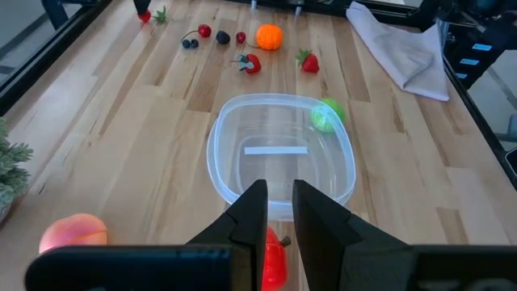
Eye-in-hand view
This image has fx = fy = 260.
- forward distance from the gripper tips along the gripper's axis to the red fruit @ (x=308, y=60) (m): 0.40
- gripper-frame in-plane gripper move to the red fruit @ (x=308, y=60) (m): right: 0.07, up: 0.04
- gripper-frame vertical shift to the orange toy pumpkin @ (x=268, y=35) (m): up: 0.09
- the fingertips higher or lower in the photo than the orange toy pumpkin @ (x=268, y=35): lower
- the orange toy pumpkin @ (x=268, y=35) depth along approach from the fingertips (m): 0.44
